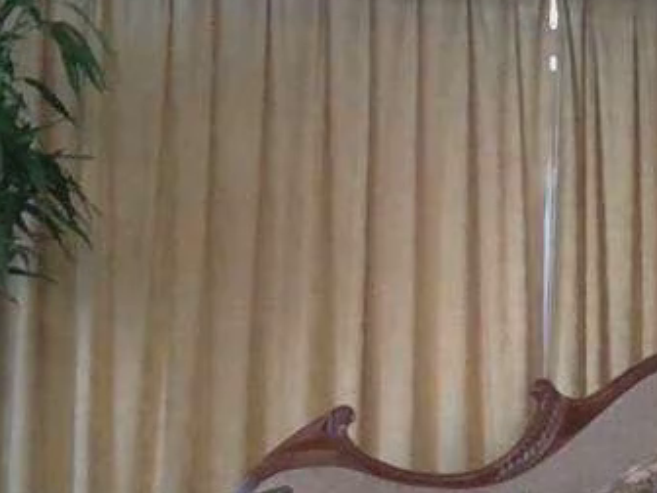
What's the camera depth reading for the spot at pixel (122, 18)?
2.77 metres

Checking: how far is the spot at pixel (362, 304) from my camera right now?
2.63 metres

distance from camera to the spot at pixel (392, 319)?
2.62 metres

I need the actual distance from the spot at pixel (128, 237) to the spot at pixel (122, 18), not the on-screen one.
0.74 metres

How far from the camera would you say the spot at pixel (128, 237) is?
2.67 metres

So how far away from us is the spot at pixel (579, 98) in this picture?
2.73 metres

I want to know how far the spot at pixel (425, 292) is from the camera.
2.64 metres

